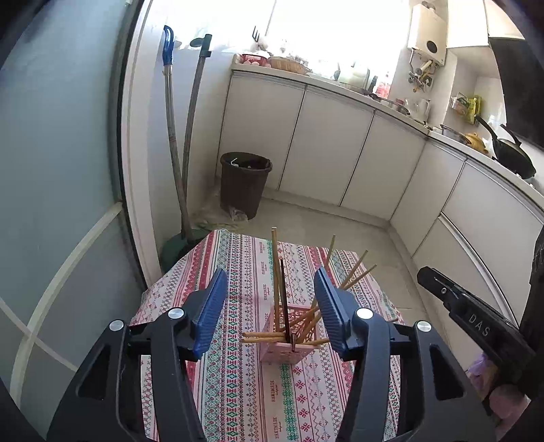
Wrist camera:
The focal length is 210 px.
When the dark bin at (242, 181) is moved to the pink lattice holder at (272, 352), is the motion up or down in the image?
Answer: Down
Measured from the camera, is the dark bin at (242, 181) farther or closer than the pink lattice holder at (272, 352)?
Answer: Farther
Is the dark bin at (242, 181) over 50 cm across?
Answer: No
